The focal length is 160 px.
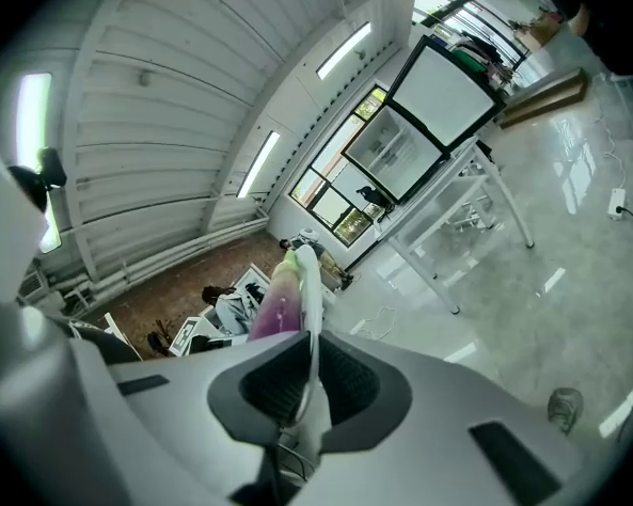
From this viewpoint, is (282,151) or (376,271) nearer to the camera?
(376,271)

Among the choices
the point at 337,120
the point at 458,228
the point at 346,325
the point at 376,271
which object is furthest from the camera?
the point at 337,120

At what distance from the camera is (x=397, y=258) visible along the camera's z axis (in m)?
2.324

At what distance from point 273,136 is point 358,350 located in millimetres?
2687

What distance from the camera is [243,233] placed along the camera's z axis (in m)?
3.602

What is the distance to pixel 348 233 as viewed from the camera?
4000 mm

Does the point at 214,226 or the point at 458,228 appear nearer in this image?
the point at 458,228

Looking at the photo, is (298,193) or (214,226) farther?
(298,193)

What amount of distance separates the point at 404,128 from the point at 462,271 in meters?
1.149

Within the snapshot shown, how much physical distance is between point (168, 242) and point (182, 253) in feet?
1.313

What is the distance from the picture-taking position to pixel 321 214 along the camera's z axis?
4.058 meters

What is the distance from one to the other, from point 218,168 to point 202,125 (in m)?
0.780

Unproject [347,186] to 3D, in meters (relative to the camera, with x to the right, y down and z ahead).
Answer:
(0.709, -1.535, 3.530)

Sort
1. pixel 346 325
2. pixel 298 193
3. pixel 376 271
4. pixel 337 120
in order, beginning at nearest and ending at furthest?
pixel 346 325 → pixel 376 271 → pixel 337 120 → pixel 298 193

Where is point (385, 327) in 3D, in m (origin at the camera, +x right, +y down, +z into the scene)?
(0.675, 0.722, 1.419)

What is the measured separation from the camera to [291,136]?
113.61 inches

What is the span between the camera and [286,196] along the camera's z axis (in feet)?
13.214

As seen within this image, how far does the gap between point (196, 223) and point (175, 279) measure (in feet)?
3.473

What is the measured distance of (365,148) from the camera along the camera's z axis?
0.983 metres

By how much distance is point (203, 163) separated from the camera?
1.798m

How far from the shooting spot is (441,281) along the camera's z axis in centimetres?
120.1

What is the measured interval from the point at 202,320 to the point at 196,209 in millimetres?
2924

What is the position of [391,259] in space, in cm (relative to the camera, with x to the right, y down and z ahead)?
(122.1, 11.1, 250.2)
